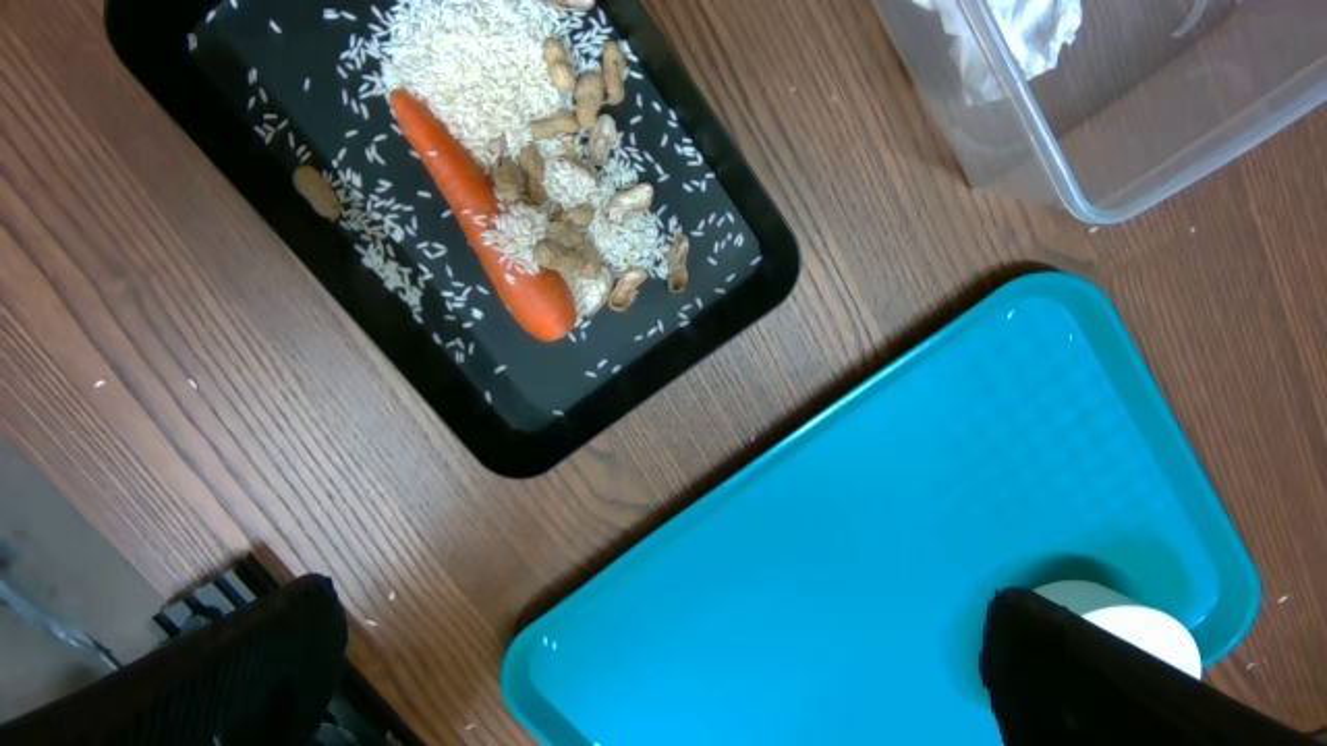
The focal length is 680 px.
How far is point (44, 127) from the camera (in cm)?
31.0
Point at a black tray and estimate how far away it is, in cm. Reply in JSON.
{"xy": [523, 413], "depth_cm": 36.6}
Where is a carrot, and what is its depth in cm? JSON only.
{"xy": [535, 297], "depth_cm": 32.3}
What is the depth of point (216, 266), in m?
0.333
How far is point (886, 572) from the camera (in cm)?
41.2
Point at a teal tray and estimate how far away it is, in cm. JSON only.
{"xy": [998, 473], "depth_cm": 39.9}
